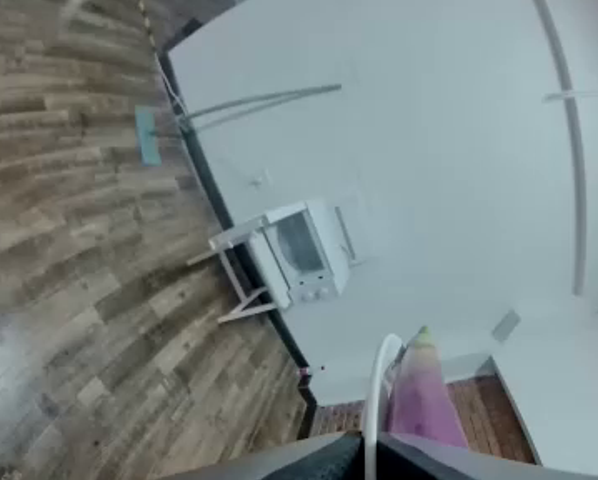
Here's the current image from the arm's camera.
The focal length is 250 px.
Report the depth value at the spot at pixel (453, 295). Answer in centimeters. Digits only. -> 125
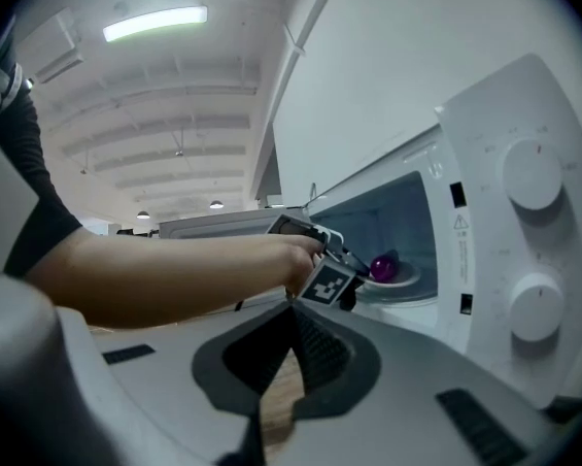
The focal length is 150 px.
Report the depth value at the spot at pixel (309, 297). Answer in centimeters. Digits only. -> 16
